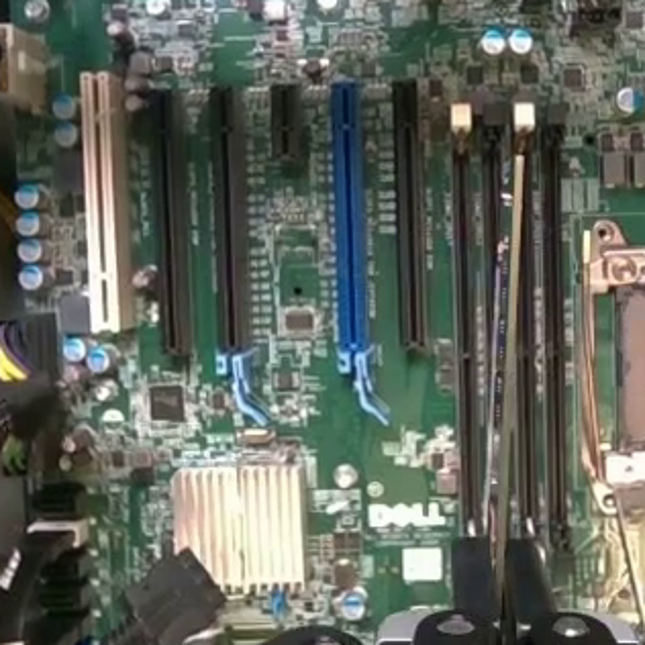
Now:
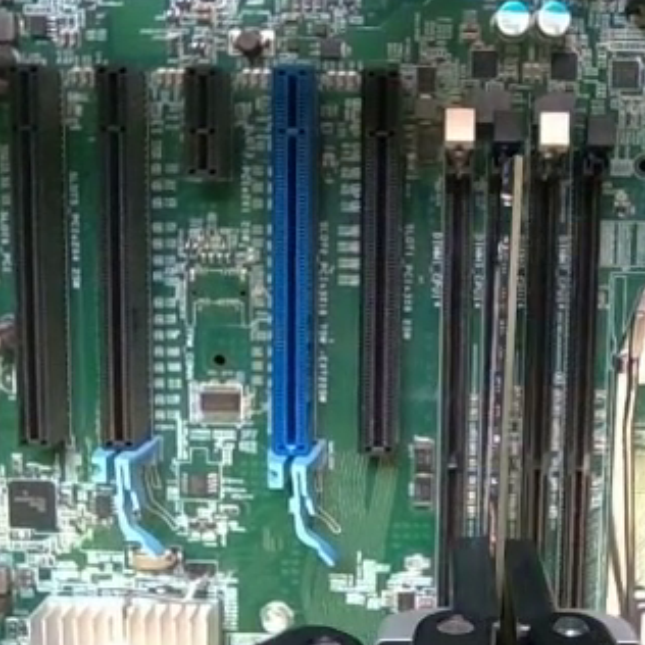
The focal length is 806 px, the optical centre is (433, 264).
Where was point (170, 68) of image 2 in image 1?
[257, 87]
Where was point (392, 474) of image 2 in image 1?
[424, 366]
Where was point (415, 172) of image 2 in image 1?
[430, 152]
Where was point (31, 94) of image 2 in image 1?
[167, 108]
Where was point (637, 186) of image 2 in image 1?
[585, 154]
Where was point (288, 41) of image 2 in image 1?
[339, 66]
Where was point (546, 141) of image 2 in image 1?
[519, 124]
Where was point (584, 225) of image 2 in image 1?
[549, 182]
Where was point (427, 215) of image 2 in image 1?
[440, 181]
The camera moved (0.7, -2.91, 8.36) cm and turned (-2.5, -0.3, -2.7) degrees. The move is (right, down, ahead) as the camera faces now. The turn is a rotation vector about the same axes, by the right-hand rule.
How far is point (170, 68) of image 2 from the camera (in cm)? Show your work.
Match in image 1: (257, 87)
Lens distortion: small
Corrected for the turn = (257, 87) rotated by (2.5, 0.3, 2.7) degrees = (269, 42)
Parallax in x = 269 - 170 = 99 px
Pixels from centre = 269 - 433 = -164 px
Depth = (focal length × move right - pixels from centre × move ahead) / parallax = (806 × 0.7 - (-164) × 8.36) / 99 = (564.2 - (-1371.04)) / 99 = 1935.24 / 99 = 19.5 cm
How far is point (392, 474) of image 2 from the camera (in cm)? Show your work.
Match in image 1: (424, 366)
Lens distortion: small
Corrected for the turn = (424, 366) rotated by (2.5, 0.3, 2.7) degrees = (424, 330)
Parallax in y = 330 - 474 = -144 px
Pixels from centre = 330 - 264 = 66 px
Depth = (focal length × move down - pixels from centre × move ahead) / parallax = (806 × (-2.91) - 66 × 8.36) / (-144) = (-2345.46 - 551.76) / (-144) = -2897.22 / (-144) = 20.1 cm
